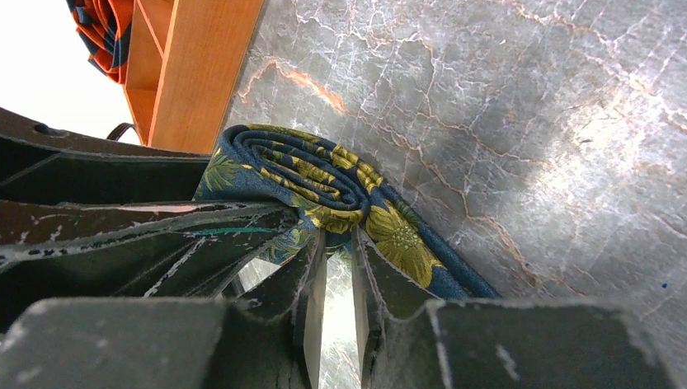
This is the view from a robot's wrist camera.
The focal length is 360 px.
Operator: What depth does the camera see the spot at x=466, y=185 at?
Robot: 12.8 centimetres
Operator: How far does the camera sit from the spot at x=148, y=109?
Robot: 30.3 centimetres
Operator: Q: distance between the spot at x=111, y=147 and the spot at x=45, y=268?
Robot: 4.8 centimetres
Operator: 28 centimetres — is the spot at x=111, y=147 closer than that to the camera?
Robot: yes
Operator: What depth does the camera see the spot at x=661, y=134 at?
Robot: 8.8 centimetres
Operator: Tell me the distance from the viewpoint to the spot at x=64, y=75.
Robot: 45.3 centimetres
